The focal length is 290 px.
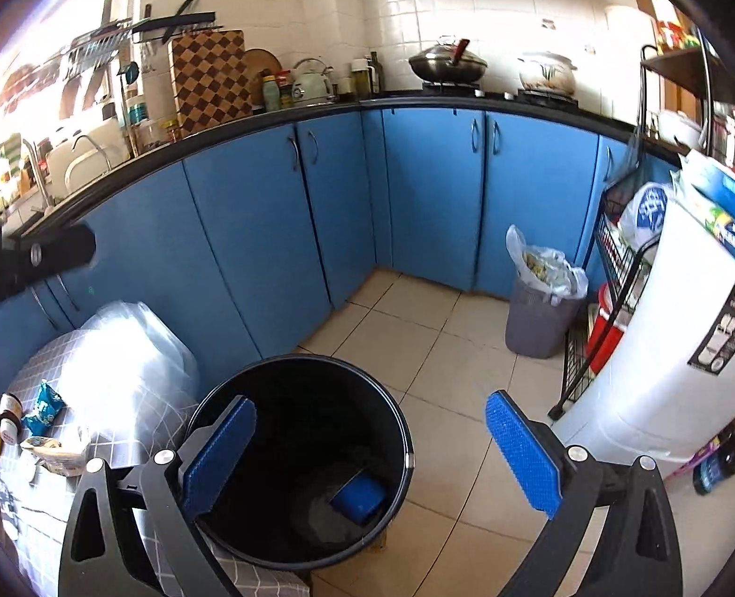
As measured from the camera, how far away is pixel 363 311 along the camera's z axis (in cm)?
117.3

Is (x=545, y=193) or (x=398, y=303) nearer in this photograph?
(x=545, y=193)

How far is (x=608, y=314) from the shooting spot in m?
0.48

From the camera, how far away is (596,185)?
0.64 m

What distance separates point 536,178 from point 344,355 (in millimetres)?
892

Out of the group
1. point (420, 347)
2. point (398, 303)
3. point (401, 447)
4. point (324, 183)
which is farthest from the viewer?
point (398, 303)

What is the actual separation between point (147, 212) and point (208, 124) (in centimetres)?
59.3

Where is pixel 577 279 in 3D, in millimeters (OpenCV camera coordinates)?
(632, -65, 702)

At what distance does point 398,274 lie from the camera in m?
1.35

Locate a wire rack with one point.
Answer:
(613,316)

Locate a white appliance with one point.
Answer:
(653,361)

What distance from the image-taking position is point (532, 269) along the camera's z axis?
799 mm

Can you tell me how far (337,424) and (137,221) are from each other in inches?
21.12

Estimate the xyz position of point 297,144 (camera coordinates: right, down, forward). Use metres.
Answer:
(-0.202, -0.450, 0.741)

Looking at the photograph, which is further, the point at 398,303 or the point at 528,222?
the point at 398,303

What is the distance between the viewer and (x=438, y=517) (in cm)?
54.2

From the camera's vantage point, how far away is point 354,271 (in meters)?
1.20

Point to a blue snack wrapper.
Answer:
(42,408)

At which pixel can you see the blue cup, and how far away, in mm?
(358,500), 317 mm

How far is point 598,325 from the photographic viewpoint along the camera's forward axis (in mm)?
557

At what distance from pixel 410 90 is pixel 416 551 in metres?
1.85
